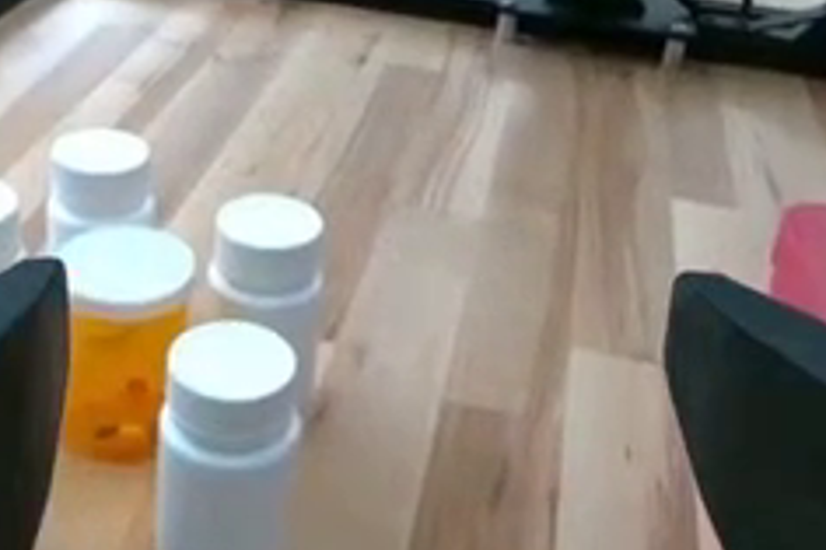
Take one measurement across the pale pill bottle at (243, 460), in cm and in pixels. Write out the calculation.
True size ≈ 3.7 cm
Edges: (158, 452), (294, 465)
Size in pixels = √((294 − 158)² + (465 − 452)²) = 137 px
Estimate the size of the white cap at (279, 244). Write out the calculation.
True size ≈ 3.3 cm
Edges: (219, 239), (321, 248)
Size in pixels = √((321 − 219)² + (248 − 239)²) = 102 px
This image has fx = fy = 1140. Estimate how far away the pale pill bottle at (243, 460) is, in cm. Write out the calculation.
Depth = focal length × true size ÷ size in pixels = 1140 × 3.7 ÷ 137 = 30.8 cm
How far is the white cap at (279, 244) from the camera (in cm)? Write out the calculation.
Depth = focal length × true size ÷ size in pixels = 1140 × 3.3 ÷ 102 = 36.9 cm
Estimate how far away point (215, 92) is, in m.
0.64
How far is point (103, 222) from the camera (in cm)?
40.6
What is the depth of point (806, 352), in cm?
8.7
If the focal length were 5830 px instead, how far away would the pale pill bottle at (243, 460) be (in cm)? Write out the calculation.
Depth = focal length × true size ÷ size in pixels = 5830 × 3.7 ÷ 137 = 157.5 cm
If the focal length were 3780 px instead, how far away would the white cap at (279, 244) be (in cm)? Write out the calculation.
Depth = focal length × true size ÷ size in pixels = 3780 × 3.3 ÷ 102 = 122.3 cm
